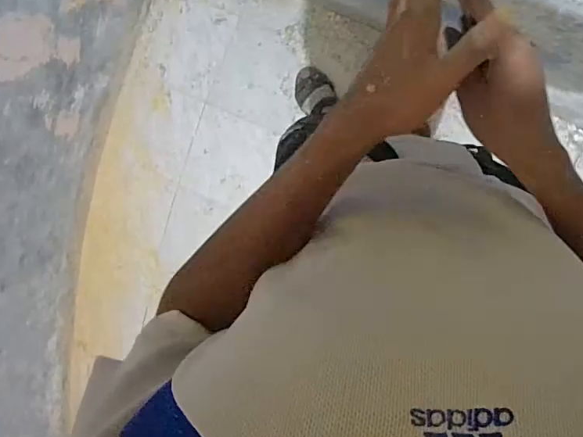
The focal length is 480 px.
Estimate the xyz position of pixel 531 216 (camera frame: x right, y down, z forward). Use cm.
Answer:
(17.5, 0.0, 32.3)

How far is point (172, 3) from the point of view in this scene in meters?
1.52

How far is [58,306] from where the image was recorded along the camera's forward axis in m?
1.79

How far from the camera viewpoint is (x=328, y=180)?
338 millimetres

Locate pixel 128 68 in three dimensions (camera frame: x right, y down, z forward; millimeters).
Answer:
(-613, -511, 1610)

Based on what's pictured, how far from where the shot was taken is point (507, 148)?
0.32 metres

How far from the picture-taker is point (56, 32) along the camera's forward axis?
3.805 ft

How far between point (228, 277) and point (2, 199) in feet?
3.99

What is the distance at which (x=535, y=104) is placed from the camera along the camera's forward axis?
1.012 ft

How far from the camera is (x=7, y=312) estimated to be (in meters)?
1.44

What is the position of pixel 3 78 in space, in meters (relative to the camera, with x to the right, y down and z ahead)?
(-0.763, -0.320, 1.036)

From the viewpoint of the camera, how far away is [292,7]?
4.801 ft

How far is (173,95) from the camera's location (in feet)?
5.29
